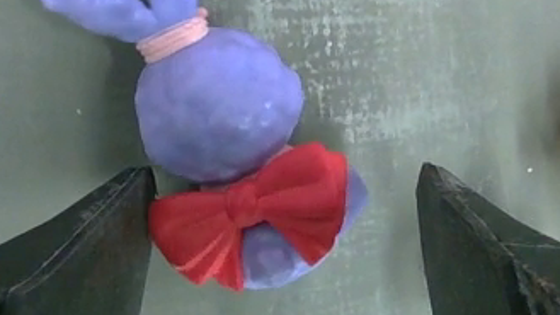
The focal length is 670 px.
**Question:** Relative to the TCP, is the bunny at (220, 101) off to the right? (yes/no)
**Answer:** no

